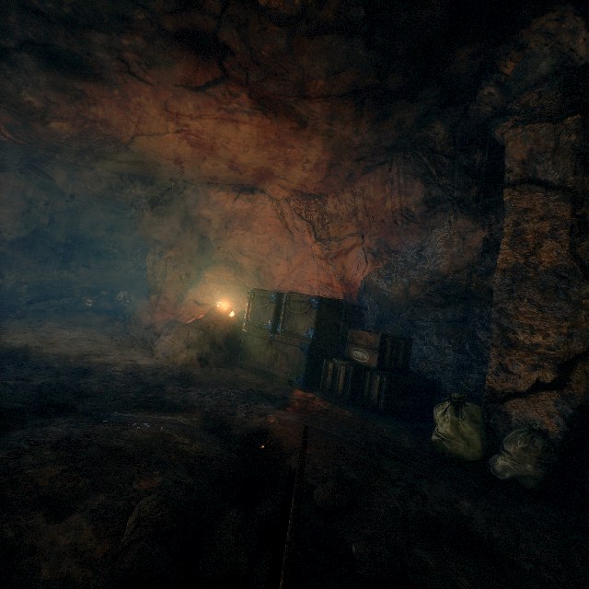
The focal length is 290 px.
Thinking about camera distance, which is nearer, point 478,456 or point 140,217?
point 478,456

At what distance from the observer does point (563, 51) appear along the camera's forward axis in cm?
329

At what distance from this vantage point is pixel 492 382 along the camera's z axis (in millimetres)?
3473

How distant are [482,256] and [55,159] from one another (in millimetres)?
12548

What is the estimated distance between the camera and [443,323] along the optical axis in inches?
240

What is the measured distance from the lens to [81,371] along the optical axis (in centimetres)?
469

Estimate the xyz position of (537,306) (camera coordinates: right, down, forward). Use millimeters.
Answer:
(2583, 132, 3125)

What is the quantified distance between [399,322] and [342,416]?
3525 mm

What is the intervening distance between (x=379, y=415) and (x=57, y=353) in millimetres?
5883

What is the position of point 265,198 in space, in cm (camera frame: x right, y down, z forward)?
(-92, -304, 931)

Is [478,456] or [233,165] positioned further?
[233,165]

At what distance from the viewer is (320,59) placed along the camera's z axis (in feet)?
13.0

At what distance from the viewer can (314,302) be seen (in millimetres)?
5746

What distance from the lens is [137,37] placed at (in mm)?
4281

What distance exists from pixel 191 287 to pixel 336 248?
5.44m

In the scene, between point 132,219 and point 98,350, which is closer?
point 98,350

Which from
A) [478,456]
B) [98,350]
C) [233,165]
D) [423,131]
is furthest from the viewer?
[233,165]

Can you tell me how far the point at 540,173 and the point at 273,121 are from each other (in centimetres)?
429

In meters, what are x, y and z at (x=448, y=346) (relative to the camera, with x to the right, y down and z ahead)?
(2.98, 1.00, 5.69)

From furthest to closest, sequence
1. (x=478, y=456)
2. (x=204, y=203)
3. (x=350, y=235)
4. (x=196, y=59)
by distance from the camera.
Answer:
(x=204, y=203), (x=350, y=235), (x=196, y=59), (x=478, y=456)

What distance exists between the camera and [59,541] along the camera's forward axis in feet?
4.62

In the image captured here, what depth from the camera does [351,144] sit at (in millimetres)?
6156

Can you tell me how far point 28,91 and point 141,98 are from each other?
78.4 inches
